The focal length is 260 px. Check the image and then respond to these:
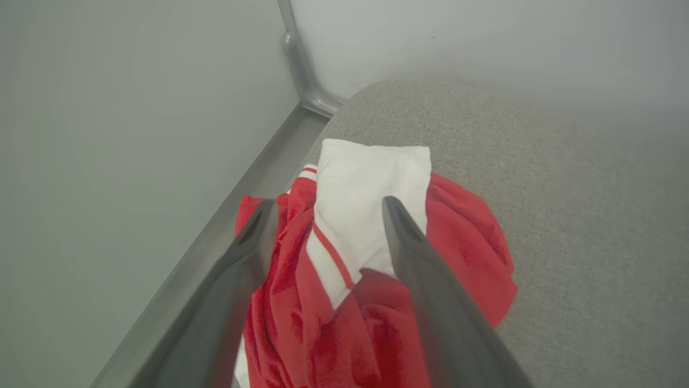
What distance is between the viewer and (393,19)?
41.8 cm

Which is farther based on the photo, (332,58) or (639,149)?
(332,58)

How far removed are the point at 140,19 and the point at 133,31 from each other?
0.017 metres

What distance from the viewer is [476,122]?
0.798 ft

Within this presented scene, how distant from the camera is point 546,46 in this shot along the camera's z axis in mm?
341

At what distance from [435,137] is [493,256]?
0.390 feet

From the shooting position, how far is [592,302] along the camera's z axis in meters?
0.170

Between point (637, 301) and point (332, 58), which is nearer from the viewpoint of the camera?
point (637, 301)

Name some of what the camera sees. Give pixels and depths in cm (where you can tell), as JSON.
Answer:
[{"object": "garment", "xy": [468, 232], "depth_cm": 16.7}, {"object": "white sleeve", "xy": [371, 184]}]

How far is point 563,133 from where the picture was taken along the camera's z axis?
0.228 m

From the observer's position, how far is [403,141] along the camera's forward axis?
244 millimetres

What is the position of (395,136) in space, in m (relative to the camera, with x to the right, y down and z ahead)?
(0.048, -0.046, 0.248)

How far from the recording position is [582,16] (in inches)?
11.53

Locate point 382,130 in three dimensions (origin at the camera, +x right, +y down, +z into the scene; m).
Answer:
(0.037, -0.052, 0.254)

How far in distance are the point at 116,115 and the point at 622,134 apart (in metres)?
0.531

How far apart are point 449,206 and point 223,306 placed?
154mm

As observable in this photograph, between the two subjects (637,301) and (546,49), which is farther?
(546,49)

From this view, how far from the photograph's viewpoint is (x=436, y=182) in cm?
18.8
